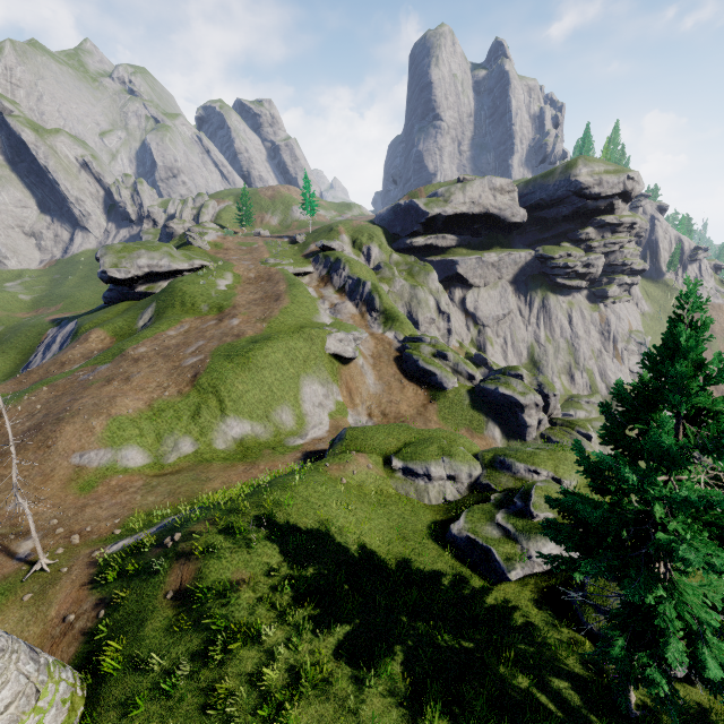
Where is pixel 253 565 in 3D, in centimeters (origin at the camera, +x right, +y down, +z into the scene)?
(-398, 748, 1334)

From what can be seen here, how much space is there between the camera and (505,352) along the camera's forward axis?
65.6m

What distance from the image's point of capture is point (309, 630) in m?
11.9

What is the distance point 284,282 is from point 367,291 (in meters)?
10.6

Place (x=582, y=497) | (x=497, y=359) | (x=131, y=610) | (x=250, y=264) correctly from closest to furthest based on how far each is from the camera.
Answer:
1. (x=582, y=497)
2. (x=131, y=610)
3. (x=250, y=264)
4. (x=497, y=359)

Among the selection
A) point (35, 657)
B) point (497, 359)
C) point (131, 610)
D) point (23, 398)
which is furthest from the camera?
point (497, 359)

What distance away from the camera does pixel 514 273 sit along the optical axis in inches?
2677

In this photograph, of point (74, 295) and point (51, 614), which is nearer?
point (51, 614)

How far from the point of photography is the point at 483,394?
34.5 metres

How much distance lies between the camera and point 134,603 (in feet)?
43.0

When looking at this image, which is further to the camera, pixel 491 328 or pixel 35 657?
pixel 491 328

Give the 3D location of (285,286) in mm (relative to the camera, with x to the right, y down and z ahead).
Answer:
(-9288, -9150, 44031)

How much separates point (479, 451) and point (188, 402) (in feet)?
68.3

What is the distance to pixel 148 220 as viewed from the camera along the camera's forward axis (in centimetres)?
7925

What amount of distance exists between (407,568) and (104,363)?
3040 cm

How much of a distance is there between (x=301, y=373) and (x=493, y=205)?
172ft

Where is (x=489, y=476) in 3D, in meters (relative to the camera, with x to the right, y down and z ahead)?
(7.21, 6.50, 20.50)

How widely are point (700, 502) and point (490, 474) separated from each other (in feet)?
44.0

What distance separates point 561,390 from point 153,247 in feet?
224

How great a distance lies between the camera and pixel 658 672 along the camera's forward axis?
7.82m

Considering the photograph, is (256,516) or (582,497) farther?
(256,516)

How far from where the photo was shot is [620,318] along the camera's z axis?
69.8 m

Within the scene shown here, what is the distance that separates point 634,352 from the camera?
225 ft
